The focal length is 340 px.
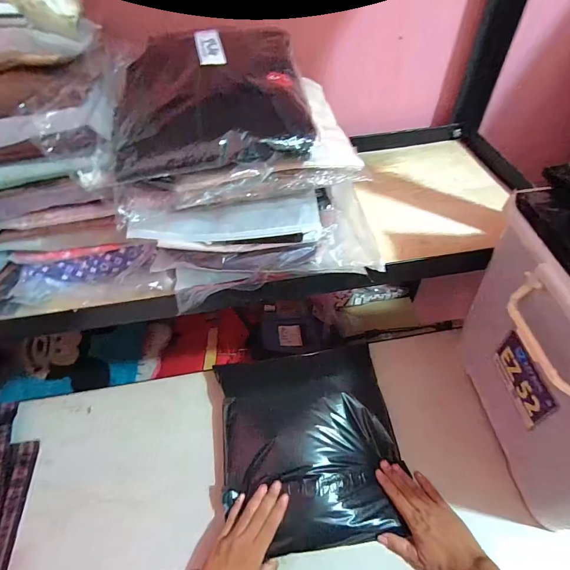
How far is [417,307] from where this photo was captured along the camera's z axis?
1185 mm

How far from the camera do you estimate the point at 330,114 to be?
527 mm

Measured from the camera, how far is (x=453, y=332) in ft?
2.040

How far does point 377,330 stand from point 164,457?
78.3 centimetres

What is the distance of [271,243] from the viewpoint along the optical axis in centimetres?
50.5

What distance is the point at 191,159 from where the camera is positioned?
15.22 inches

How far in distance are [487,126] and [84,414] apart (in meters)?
1.060

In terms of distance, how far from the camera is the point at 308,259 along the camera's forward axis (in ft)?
1.706

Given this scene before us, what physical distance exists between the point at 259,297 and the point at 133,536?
782 millimetres

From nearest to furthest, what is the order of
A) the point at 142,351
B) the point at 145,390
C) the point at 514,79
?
the point at 145,390
the point at 514,79
the point at 142,351

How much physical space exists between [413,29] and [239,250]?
567 mm

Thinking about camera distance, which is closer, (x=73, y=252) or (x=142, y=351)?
(x=73, y=252)

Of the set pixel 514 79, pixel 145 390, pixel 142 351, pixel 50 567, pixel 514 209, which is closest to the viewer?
pixel 514 209

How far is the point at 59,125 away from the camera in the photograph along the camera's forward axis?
37.1 centimetres

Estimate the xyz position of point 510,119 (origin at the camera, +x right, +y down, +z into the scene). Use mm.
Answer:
(519, -382, 794)

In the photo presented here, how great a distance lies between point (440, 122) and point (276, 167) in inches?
21.66

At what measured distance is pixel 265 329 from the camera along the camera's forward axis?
1.181 m

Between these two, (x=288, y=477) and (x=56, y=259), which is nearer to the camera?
(x=288, y=477)

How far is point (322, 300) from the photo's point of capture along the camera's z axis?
121.0cm

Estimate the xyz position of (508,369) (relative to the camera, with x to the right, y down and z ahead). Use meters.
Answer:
(0.313, 0.118, 0.482)

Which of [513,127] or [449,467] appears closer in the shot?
[449,467]

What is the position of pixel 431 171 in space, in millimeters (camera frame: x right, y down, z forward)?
(318, -247, 748)

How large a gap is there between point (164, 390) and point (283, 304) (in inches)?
25.04
